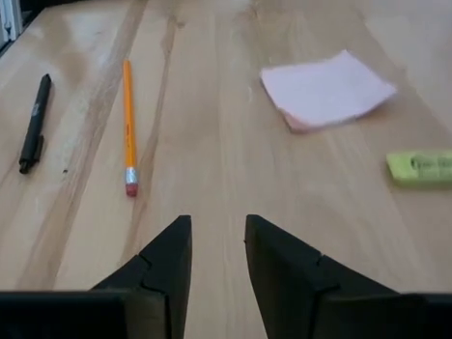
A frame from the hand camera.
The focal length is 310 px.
**If an ultrasonic sensor beside the lens pinged both, which echo would return first: the black pen located at (x=35, y=122) or the yellow eraser located at (x=438, y=165)?**
the yellow eraser

**If a spotlight sweeping sideways lit the black pen located at (x=35, y=122) first and then the yellow eraser located at (x=438, y=165), which way was it moving, left or right?**
right

**If the yellow eraser located at (x=438, y=165) and the black pen located at (x=35, y=122) swapped places, would the yellow eraser located at (x=438, y=165) end up farther left in the picture?**
yes

**If depth is the z coordinate along the optical axis, pointing away from the lens, is the depth of the yellow eraser located at (x=438, y=165) higher than that of the black pen located at (x=35, y=122)?**
no

